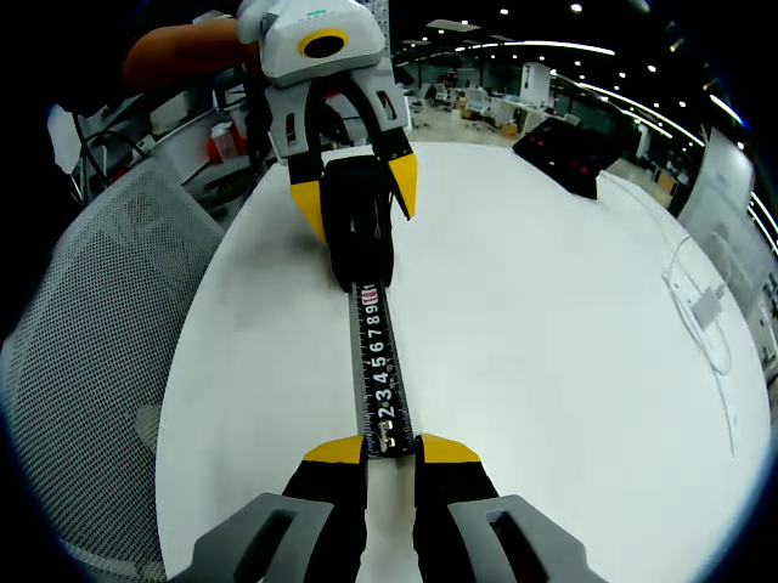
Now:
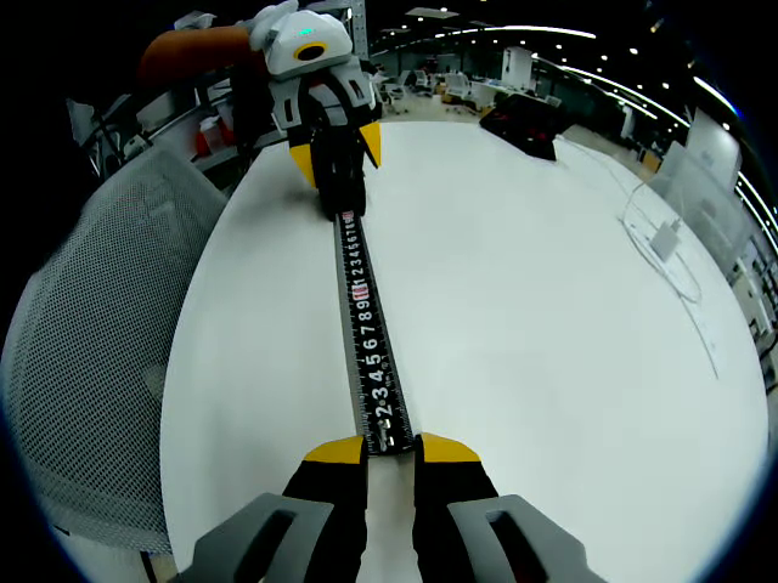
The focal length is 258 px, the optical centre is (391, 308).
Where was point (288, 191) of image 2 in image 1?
[293, 233]
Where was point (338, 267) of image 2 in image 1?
[353, 371]
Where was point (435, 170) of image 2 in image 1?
[473, 215]
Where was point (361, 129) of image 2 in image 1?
[391, 164]
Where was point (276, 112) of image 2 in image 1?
[274, 132]
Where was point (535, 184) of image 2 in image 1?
[583, 235]
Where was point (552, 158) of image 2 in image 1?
[593, 197]
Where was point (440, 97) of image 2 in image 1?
[460, 112]
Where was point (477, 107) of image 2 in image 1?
[496, 124]
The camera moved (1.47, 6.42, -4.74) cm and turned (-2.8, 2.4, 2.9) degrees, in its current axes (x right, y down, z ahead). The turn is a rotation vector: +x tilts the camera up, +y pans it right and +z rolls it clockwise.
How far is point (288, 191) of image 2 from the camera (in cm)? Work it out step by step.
Same point in image 1: (293, 233)
Lens distortion: too large to triangulate
Depth by eye ≈ 29.8 cm
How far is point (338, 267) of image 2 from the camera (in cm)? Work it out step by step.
Same point in image 1: (353, 371)
Lens distortion: small
With the camera's turn undone = (353, 371) rotated by (2.8, -2.4, -2.9) degrees = (345, 360)
Parallax in y = 360 - 267 = 93 px
Pixels from centre = 360 - 308 = 52 px
Depth = (focal length * move down - pixels from centre * move ahead) / parallax = (258 * 6.42 - 52 * (-4.74)) / 93 = (1656.36 - (-246.48)) / 93 = 1902.84 / 93 = 20.5 cm
